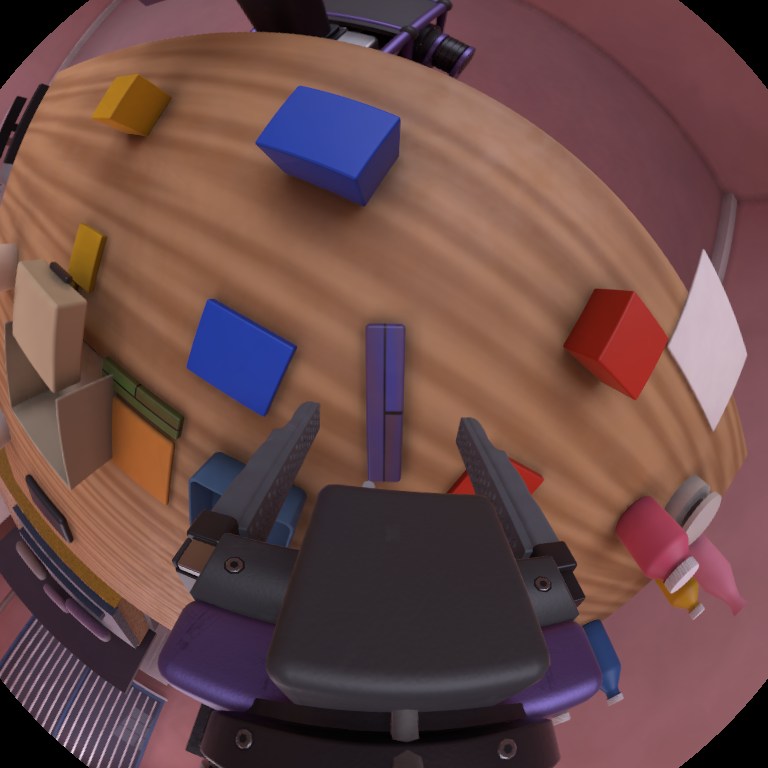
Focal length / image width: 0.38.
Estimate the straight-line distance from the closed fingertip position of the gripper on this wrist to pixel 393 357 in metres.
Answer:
0.05

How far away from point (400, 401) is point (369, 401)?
23mm

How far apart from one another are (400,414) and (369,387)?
31 millimetres

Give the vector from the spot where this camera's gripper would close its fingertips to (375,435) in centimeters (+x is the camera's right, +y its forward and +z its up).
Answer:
(-1.0, 5.4, -1.7)

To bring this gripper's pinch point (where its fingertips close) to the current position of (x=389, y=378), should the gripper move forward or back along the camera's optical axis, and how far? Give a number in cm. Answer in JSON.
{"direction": "forward", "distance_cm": 4.0}

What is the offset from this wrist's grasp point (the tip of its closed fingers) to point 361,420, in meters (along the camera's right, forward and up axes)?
(-0.021, 0.062, -0.006)

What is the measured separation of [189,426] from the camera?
238 mm

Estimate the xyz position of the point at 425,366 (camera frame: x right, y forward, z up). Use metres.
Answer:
(0.031, 0.214, 0.013)

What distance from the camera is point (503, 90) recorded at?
2.084 ft

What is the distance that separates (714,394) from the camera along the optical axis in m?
0.20

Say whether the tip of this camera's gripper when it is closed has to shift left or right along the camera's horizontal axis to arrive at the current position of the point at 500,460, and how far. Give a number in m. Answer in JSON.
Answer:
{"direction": "right", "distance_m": 0.048}

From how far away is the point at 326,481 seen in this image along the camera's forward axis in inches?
9.79

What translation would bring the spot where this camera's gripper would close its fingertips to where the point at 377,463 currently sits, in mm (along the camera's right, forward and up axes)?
(-8, 62, -41)

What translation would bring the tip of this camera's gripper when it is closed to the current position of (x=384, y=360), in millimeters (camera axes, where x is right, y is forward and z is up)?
(-3, 36, 39)

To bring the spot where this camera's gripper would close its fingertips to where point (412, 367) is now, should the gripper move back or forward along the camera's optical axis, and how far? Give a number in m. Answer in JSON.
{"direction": "forward", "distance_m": 0.047}

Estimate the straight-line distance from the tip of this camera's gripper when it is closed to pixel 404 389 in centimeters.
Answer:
5.7

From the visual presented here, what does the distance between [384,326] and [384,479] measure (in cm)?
12.4

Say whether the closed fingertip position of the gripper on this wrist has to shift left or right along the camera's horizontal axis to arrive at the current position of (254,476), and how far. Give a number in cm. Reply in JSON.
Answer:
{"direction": "left", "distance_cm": 4.9}

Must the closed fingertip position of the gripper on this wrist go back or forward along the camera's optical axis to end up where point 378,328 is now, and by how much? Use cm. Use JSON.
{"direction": "forward", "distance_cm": 2.9}

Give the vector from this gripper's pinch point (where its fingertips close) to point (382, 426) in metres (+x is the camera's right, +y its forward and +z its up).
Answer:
(-0.004, 0.052, -0.009)
